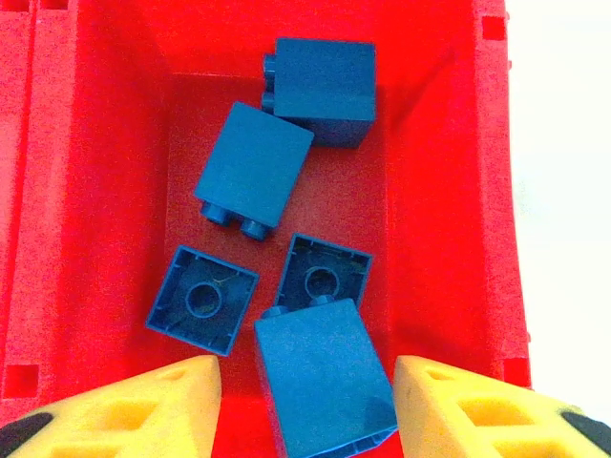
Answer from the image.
Input: I wonder if point (104, 151) is further away from the camera than point (287, 144).
[a] Yes
[b] No
Output: b
Input: I wonder if point (54, 71) is further away from the camera than point (158, 167).
[a] No
[b] Yes
Output: a
Input: I wonder if point (337, 114) is further away from the camera than the blue brick at (325, 382).
[a] Yes
[b] No
Output: a
Input: I wonder if point (532, 153) is further away from the camera than point (31, 160).
[a] No
[b] Yes
Output: b
Input: Give the 3D distance separating point (31, 160) and the blue brick at (325, 382).
[a] 2 cm
[b] 20 cm
[c] 9 cm
[d] 4 cm
Output: c
Input: I want to know how far point (104, 151) is from point (158, 167).
[a] 5 cm
[b] 14 cm
[c] 10 cm
[d] 7 cm
Output: a
Input: If you stretched a string from point (287, 144) straight to point (532, 153), how long would it be?
[a] 7 cm
[b] 13 cm
Output: b
